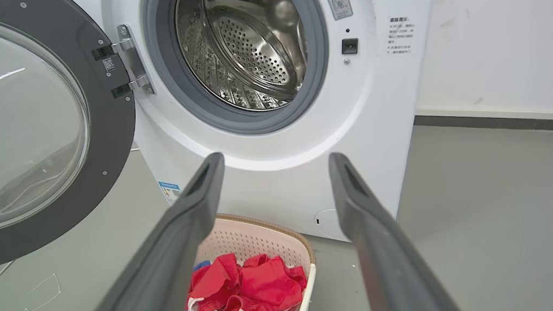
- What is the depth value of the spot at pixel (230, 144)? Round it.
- 59 cm.
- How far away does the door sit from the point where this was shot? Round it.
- 48 cm.
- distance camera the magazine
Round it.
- I don't see a magazine.
